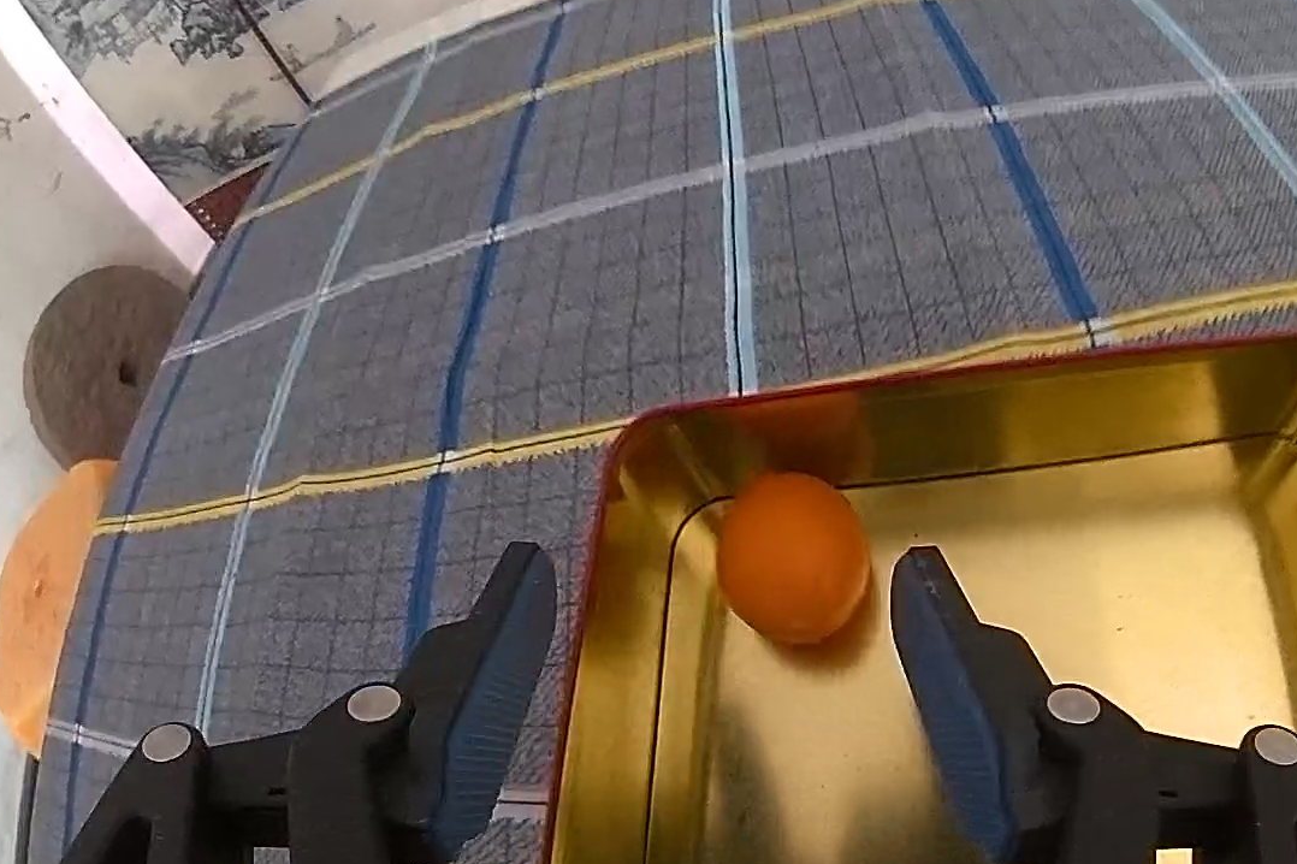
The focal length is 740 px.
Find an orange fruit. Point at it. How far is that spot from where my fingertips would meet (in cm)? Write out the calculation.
Where the fingertips would meet: pixel (716, 559), depth ≈ 13.1 cm
Orange fruit: pixel (795, 557), depth ≈ 14.8 cm
Forward = object depth - fingertip depth = 14.8 - 13.1 = 1.7 cm
Right of the fingertips ≈ 1.6 cm
Down from the fingertips ≈ 0.4 cm
Straight-line distance = √(forward² + right² + down²) = √(1.7² + 1.6² + 0.4²) = 2.4 cm
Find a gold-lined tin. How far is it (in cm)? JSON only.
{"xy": [1138, 503], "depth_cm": 15.8}
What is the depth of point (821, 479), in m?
0.173
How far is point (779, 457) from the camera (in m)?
0.167
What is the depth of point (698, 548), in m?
0.180
